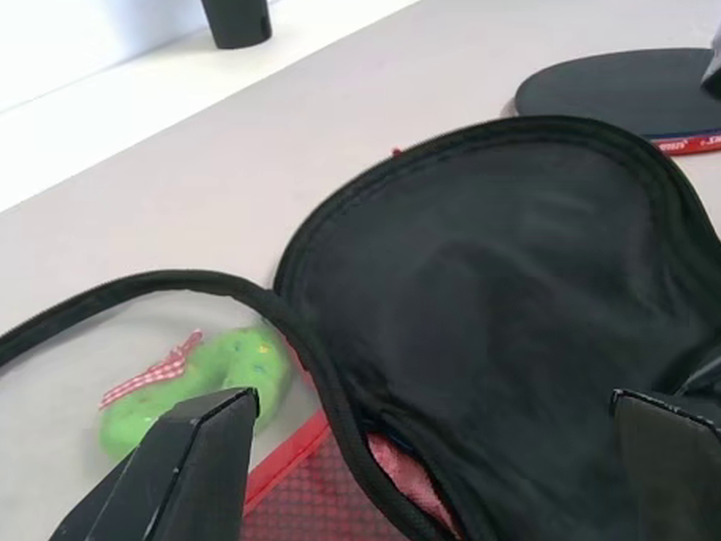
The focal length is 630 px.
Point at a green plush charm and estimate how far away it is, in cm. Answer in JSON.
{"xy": [250, 356], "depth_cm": 23.6}
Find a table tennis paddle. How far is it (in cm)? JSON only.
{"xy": [577, 87], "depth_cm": 40.6}
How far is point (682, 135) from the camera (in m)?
0.341
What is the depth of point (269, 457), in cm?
20.9
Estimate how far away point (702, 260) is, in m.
0.245
